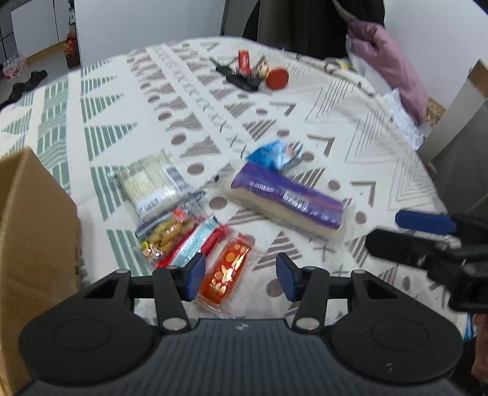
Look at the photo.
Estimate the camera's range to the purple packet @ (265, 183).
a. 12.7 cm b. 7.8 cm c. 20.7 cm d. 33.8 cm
c. 20.7 cm
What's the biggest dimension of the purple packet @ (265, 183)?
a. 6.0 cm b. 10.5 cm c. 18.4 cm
b. 10.5 cm
